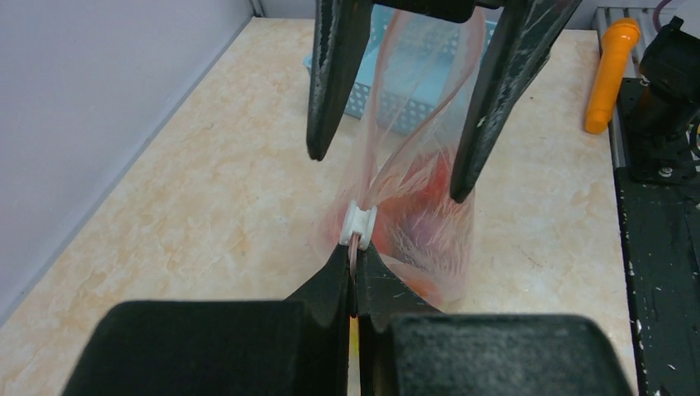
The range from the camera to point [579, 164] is 0.472 meters.
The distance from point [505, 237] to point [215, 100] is 0.544 meters.
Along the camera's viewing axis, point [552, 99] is 0.547 meters out.
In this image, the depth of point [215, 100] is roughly 0.655 meters.
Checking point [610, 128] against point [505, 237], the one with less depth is point [505, 237].
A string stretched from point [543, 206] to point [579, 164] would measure 0.090 meters.
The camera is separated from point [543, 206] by 0.444 meters.
